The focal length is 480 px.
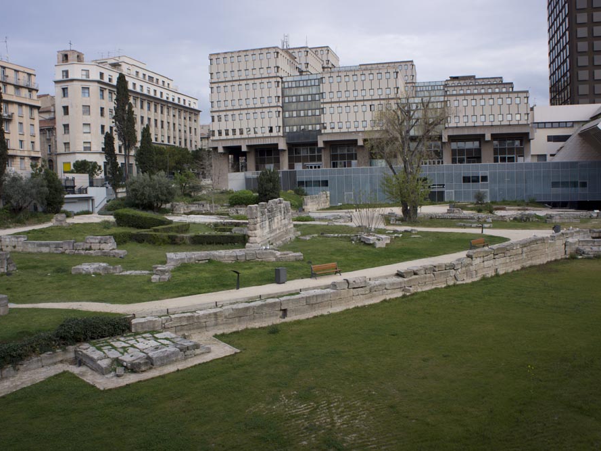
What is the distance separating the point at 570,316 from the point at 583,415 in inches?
256

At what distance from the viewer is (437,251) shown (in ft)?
78.1

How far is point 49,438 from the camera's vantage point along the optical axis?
24.1ft

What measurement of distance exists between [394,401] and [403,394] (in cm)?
34

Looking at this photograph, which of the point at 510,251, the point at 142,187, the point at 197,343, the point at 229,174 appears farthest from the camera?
the point at 229,174

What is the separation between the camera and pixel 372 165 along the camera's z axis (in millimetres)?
72602

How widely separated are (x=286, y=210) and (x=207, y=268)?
1126cm

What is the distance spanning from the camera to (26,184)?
39.0 meters

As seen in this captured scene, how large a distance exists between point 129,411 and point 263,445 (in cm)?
263

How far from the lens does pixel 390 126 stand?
43.8m

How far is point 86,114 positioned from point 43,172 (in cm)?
3656

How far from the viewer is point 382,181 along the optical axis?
60.6m

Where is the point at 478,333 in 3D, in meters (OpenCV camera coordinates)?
(4.46, 2.71, 12.11)

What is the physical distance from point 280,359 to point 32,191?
3581 cm

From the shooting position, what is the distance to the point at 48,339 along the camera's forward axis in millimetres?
10707

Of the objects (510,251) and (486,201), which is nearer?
(510,251)

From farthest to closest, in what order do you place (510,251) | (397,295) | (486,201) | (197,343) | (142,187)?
(486,201)
(142,187)
(510,251)
(397,295)
(197,343)

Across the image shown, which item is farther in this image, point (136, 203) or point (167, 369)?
point (136, 203)

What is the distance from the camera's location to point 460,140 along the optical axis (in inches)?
2776

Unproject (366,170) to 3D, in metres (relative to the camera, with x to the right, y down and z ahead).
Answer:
(8.71, -7.21, 63.54)

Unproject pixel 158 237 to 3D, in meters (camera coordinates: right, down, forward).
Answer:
(-8.25, 0.70, 28.08)

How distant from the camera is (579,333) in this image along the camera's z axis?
38.8ft

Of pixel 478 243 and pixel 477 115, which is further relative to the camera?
pixel 477 115
